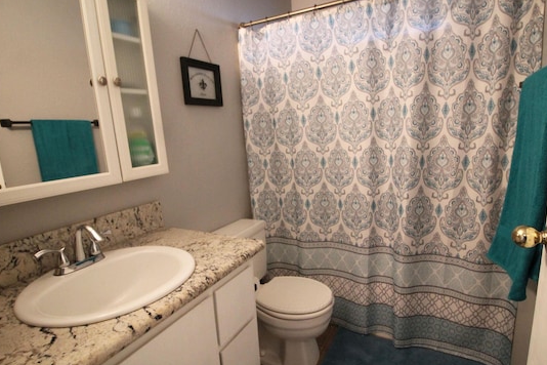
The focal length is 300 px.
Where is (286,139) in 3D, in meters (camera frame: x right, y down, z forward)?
(0.08, -0.26, 1.88)

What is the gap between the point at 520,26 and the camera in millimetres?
1293

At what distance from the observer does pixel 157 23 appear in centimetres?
142

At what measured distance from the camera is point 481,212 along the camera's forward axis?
144cm

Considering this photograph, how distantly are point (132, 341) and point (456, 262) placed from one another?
1.55 metres

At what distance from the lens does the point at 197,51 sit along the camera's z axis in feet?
5.36

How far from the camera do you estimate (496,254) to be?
3.89ft

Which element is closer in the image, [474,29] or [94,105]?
[94,105]

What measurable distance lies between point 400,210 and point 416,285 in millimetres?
453

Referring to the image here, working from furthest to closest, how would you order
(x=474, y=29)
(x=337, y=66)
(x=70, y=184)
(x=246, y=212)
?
(x=246, y=212), (x=337, y=66), (x=474, y=29), (x=70, y=184)

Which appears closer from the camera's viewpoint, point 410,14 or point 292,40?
point 410,14

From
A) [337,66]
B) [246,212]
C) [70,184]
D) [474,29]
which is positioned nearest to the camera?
[70,184]

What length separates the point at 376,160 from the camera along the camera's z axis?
1661 mm

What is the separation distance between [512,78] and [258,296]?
1.59 meters

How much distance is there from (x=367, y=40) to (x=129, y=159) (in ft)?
4.22

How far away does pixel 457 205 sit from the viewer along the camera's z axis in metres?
1.50

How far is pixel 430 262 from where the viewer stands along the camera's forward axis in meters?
1.62

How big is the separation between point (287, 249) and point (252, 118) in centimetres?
90

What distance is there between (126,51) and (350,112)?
43.6 inches

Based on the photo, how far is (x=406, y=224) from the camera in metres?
1.59

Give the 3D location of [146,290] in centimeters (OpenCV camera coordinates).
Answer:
(-45, 38, 106)

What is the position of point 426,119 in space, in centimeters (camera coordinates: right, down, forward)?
(77, -31, 150)

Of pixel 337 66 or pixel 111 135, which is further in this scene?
pixel 337 66
